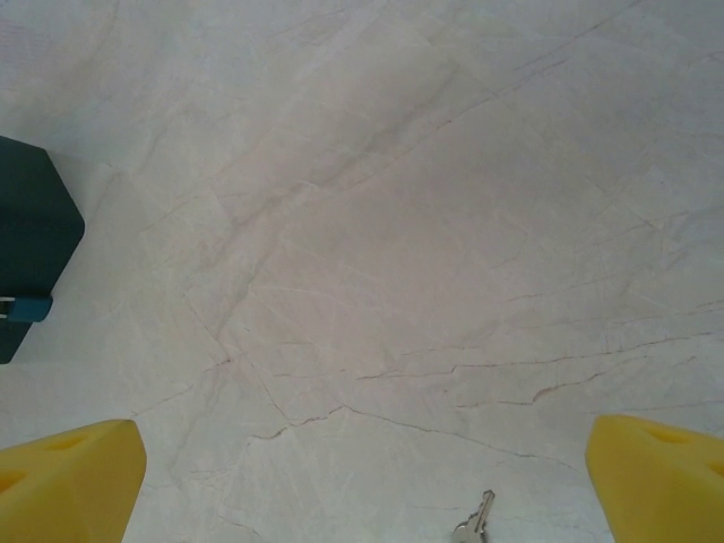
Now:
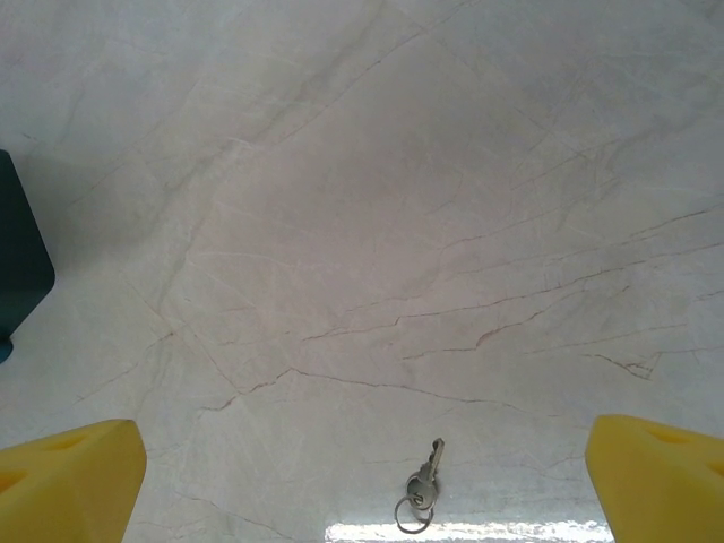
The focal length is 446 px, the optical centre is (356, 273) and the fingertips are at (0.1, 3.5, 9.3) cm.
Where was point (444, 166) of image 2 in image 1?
[509, 224]
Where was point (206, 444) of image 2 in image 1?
[253, 471]
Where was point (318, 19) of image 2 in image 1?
[393, 79]
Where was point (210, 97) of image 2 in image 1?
[284, 142]
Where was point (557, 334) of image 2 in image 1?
[617, 397]
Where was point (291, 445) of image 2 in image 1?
[338, 481]
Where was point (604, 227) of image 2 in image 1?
[670, 296]
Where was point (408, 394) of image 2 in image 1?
[461, 442]
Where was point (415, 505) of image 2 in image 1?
out of view
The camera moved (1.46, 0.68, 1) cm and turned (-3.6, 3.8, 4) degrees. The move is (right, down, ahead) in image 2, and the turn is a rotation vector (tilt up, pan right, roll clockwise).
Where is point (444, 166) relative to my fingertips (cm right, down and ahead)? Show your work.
Same point in image 1: (509, 224)
Lens distortion: small
With the camera's turn undone = (509, 224) rotated by (3.6, -3.8, -4) degrees = (473, 187)
Parallax in x = 473 - 444 = 29 px
Pixels from centre = 473 - 356 = 117 px
Depth = (focal length * move right - pixels from centre * move ahead) / parallax = (446 * 1.46 - 117 * 1) / 29 = (651.16 - 117) / 29 = 534.16 / 29 = 18.4 cm
Right of the camera = (x - centre x) * depth / focal length = (444 - 356) * 18.4 / 446 = 3.6 cm
Down from the camera = (y - centre y) * depth / focal length = (166 - 273) * 18.4 / 446 = -4.4 cm
Offset = (right, down, depth) - fingertips = (3.6, -4.4, 18.4) - (0.1, 3.5, 9.3) = (3.5, -7.9, 9.1) cm
Would closing now pinch that exact spot? no
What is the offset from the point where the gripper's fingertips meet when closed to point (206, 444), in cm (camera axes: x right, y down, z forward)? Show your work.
Same point in image 1: (253, 471)
Lens distortion: small
With the camera's turn undone = (253, 471) rotated by (3.6, -3.8, -4) degrees = (238, 449)
Parallax in x = 238 - 206 = 32 px
Pixels from centre = 238 - 356 = -118 px
Depth = (focal length * move right - pixels from centre * move ahead) / parallax = (446 * 1.46 - (-118) * 1) / 32 = (651.16 - (-118)) / 32 = 769.16 / 32 = 24.0 cm
Right of the camera ~ -8.2 cm
Down from the camera ~ 9.3 cm
Offset = (right, down, depth) - fingertips = (-8.2, 9.3, 24.0) - (0.1, 3.5, 9.3) = (-8.3, 5.8, 14.7) cm
Would closing now pinch that exact spot? no
